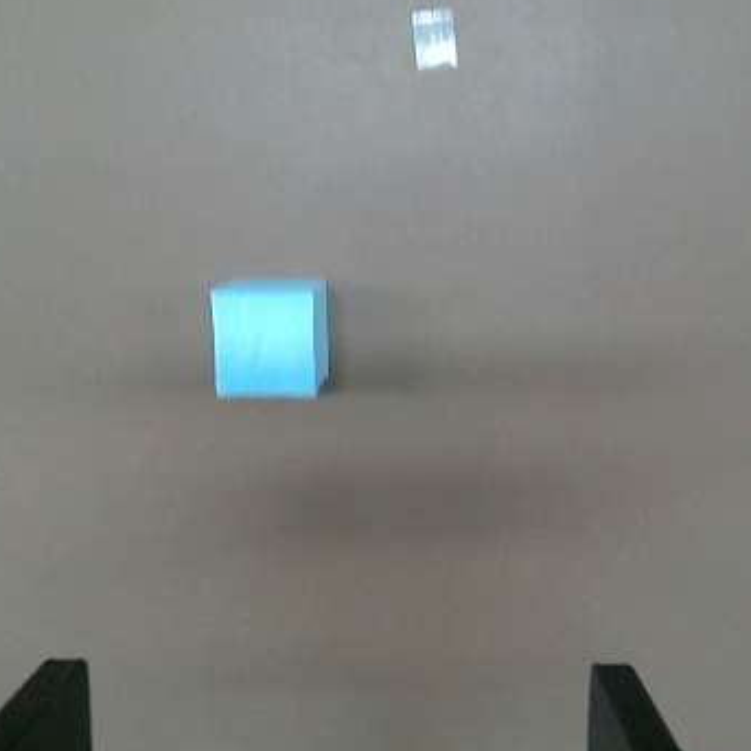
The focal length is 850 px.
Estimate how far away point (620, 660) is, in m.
0.579
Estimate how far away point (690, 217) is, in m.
0.514
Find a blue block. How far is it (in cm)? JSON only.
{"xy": [270, 322], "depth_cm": 47.7}
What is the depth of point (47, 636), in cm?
59.2
